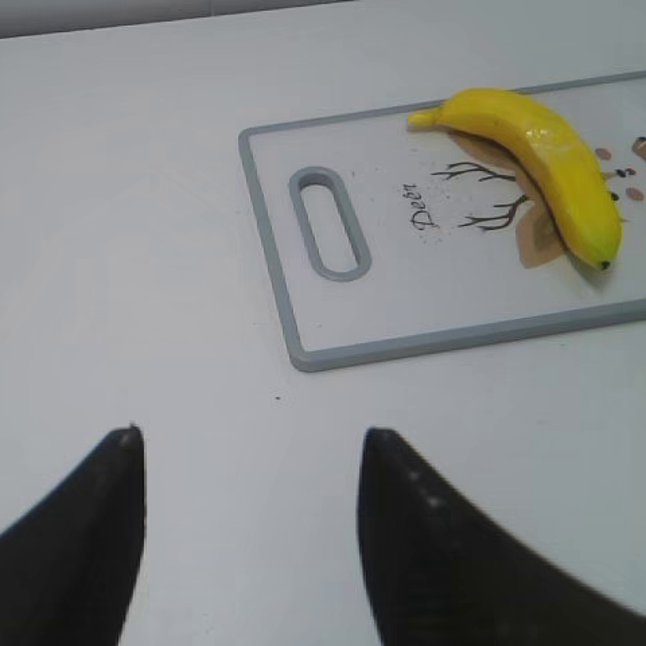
| tool-frame up/down offset to the banana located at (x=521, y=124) (cm) | up: 2.6 |
| fingertips → the cutting board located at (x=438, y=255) (cm) | 34.6 |
| the banana depth estimate (cm) | 46.6 |
| the banana horizontal side vs hand | right |
